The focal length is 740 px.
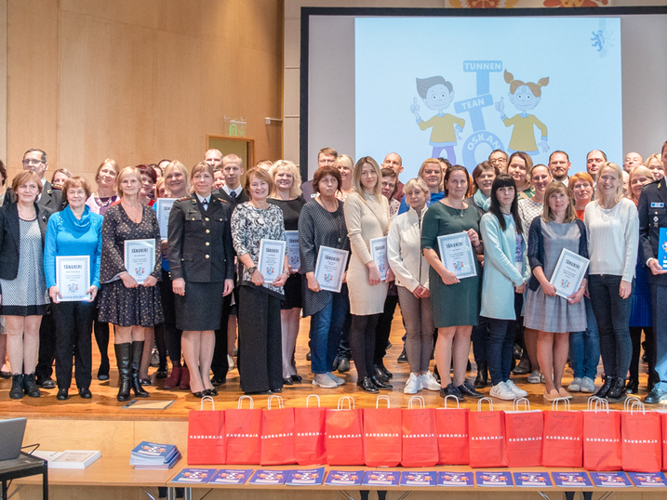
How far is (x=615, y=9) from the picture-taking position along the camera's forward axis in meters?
8.40

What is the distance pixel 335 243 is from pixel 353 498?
1.56 meters

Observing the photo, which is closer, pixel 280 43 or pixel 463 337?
pixel 463 337

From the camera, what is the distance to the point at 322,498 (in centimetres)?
421

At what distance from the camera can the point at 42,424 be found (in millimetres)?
4379

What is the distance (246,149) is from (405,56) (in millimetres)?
2393

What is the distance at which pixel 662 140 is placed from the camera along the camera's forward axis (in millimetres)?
8330

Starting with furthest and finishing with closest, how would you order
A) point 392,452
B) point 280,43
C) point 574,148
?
point 280,43, point 574,148, point 392,452

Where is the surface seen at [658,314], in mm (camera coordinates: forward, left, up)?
(4338, -1939, -387)

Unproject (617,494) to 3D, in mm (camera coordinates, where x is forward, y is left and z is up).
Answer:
(4107, -1600, -1383)

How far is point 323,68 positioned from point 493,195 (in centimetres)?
482

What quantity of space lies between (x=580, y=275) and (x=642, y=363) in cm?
170

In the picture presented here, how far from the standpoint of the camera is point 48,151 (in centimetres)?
734

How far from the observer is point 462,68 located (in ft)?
28.0

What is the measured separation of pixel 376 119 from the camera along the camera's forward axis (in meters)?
8.59

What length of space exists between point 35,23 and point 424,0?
4518 mm

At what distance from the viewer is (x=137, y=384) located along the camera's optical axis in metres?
4.71

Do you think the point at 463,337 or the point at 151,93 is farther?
the point at 151,93

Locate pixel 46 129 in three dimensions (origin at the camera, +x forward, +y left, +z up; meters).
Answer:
(7.33, 2.75, 1.16)

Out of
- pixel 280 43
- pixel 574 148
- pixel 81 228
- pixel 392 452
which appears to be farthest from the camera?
pixel 280 43

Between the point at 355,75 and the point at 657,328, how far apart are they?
5.29 metres

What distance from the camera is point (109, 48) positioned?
8.02 meters

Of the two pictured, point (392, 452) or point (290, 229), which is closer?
point (392, 452)
